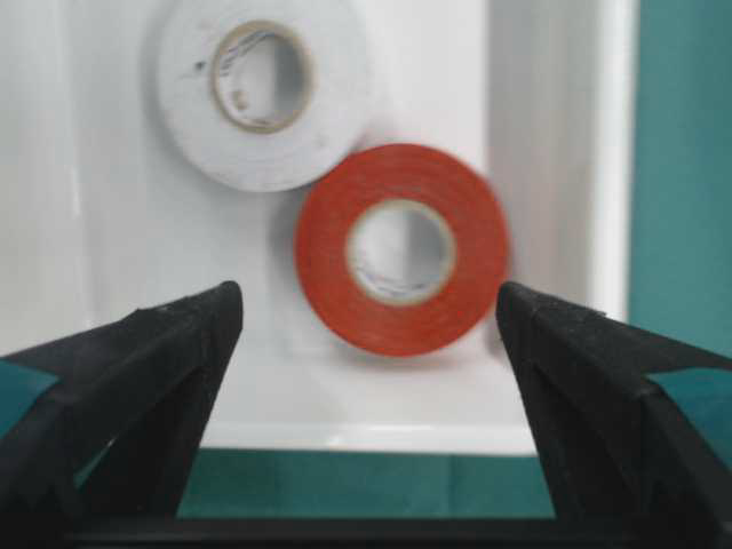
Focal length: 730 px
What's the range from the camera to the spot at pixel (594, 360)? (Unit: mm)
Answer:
109 millimeters
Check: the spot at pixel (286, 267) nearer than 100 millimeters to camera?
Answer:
no
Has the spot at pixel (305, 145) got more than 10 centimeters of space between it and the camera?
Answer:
yes
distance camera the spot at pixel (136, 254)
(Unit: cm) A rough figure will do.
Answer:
29 centimeters
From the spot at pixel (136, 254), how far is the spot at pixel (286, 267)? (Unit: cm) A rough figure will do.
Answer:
6 centimeters
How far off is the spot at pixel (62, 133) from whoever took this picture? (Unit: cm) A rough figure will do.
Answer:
28 centimeters
